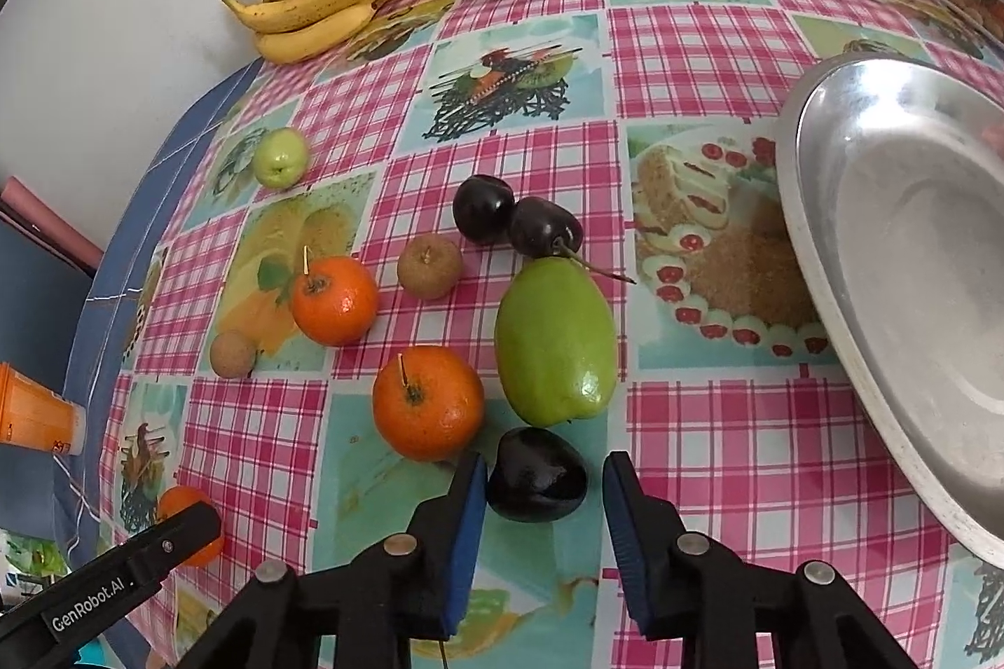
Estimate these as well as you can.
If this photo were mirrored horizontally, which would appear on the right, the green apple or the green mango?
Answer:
the green apple
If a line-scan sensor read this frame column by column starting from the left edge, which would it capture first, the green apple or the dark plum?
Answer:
the green apple
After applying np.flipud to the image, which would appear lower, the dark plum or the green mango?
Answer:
the green mango
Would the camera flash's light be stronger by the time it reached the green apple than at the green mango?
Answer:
no
